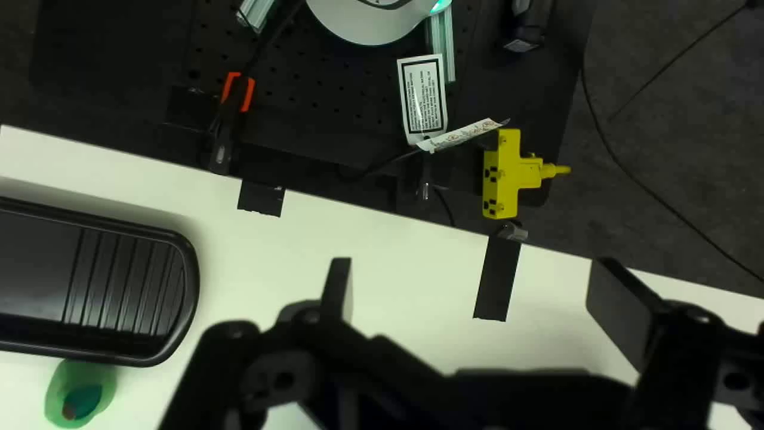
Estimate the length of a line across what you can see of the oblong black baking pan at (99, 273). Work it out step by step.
Real span ~ 15.4 cm
Edges: (84, 360), (103, 218)
Span in pixels = sqrt((103 - 84)**2 + (360 - 218)**2) = 143 px
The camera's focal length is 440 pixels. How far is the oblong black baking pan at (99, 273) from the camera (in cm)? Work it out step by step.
Distance = focal length * real span / span in pixels = 440 * 15.4 / 143 = 47.4 cm
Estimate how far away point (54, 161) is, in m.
0.464
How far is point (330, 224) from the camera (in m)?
0.534
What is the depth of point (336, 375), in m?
0.097
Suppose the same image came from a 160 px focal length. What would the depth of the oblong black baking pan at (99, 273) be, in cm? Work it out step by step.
Distance = focal length * real span / span in pixels = 160 * 15.4 / 143 = 17.2 cm
